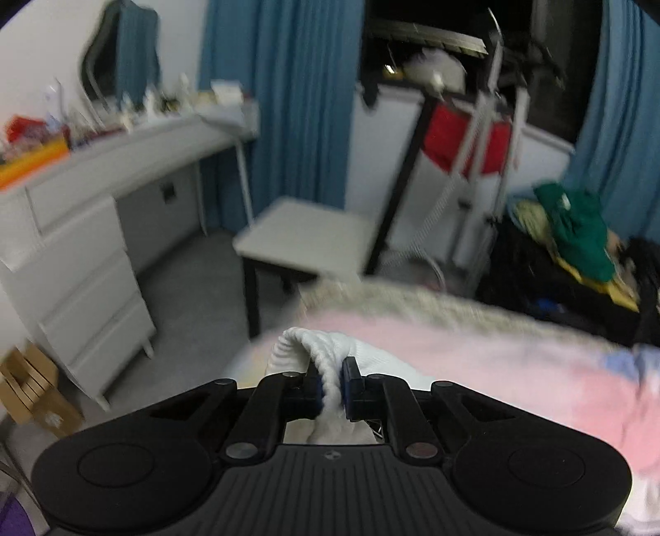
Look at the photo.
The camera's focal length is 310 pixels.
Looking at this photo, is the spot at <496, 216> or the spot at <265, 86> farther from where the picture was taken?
The spot at <265, 86> is more distant.
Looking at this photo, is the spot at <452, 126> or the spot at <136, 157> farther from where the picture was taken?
The spot at <452, 126> is more distant.
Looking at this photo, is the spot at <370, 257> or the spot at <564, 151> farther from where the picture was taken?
The spot at <564, 151> is more distant.
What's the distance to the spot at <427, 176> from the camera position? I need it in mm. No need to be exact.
Roughly 1276 millimeters from the viewpoint.
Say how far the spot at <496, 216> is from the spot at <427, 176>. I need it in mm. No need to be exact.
Roughly 548 millimeters in a straight line.
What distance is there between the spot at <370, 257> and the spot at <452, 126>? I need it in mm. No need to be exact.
About 560 millimeters, straight-line.
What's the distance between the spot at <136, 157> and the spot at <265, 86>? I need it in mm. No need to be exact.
I get 956 millimeters.
